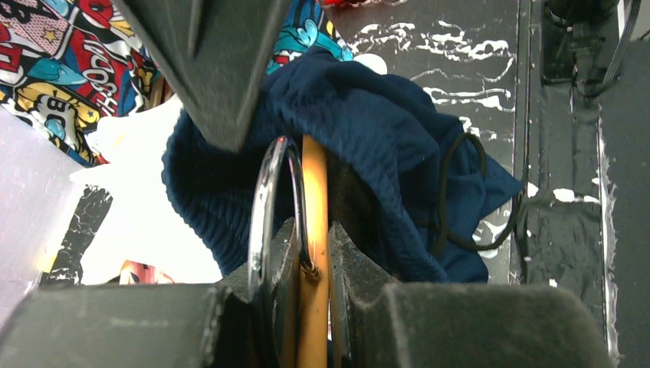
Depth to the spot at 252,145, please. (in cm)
14.5 cm
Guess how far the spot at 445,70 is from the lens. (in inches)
16.6 in
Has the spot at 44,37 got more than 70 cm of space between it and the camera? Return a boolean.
False
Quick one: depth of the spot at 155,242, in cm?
41.4 cm
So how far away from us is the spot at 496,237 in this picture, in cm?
33.6 cm
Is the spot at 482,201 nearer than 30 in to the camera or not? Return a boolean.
True
